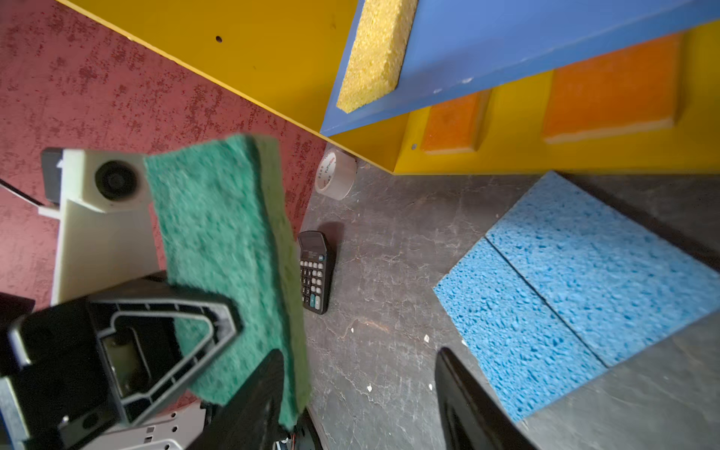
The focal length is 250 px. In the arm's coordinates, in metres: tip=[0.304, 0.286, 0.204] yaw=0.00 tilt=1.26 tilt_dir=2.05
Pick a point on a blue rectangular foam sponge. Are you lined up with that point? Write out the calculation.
Blue rectangular foam sponge: pixel (536, 361)
Spot straight below the gripper: (551, 369)
Gap right in the image ≈ -0.008 m
Gap up in the image ≈ 0.005 m
Image right, in the arm's axes = (cos(yaw), sin(yaw)) = (cos(0.00), sin(0.00)) = (1.000, 0.000)
Image up, in the arm's axes = (-sin(yaw), cos(yaw)) = (0.000, 1.000)
Move = gap right × image right + gap up × image up = -0.008 × (1.000, 0.000) + 0.005 × (0.000, 1.000) = (-0.008, 0.005) m
Target = tip + move = (0.304, 0.286) + (-0.008, 0.005) = (0.296, 0.291) m
Length of the move = √((-0.008)² + 0.005²) = 0.009 m
Lined up (within 0.02 m)? 0.009 < 0.02, so yes
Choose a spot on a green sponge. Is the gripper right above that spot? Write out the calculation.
Green sponge: pixel (216, 183)
Spot straight below the gripper: (551, 369)
Gap right in the image ≈ -0.006 m
Gap up in the image ≈ 0.056 m
Image right, in the arm's axes = (cos(yaw), sin(yaw)) = (cos(0.00), sin(0.00)) = (1.000, 0.000)
Image up, in the arm's axes = (-sin(yaw), cos(yaw)) = (0.000, 1.000)
Move = gap right × image right + gap up × image up = -0.006 × (1.000, 0.000) + 0.056 × (0.000, 1.000) = (-0.006, 0.056) m
Target = tip + move = (0.304, 0.286) + (-0.006, 0.056) = (0.298, 0.342) m
Length of the move = √((-0.006)² + 0.056²) = 0.056 m
Lined up (within 0.02 m)? 0.056 ≥ 0.02, so no
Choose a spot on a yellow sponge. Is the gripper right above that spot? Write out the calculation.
Yellow sponge: pixel (386, 17)
Spot straight below the gripper: (551, 369)
Gap right in the image ≈ 0.022 m, ignoring height (the point only appears left of the landing spot because of the viewpoint)
Gap up in the image ≈ 0.237 m
Image right, in the arm's axes = (cos(yaw), sin(yaw)) = (cos(0.00), sin(0.00)) = (1.000, 0.000)
Image up, in the arm's axes = (-sin(yaw), cos(yaw)) = (0.000, 1.000)
Move = gap right × image right + gap up × image up = 0.022 × (1.000, 0.000) + 0.237 × (0.000, 1.000) = (0.022, 0.237) m
Target = tip + move = (0.304, 0.286) + (0.022, 0.237) = (0.326, 0.523) m
Length of the move = √(0.022² + 0.237²) = 0.238 m
Lined up (within 0.02 m)? 0.238 ≥ 0.02, so no
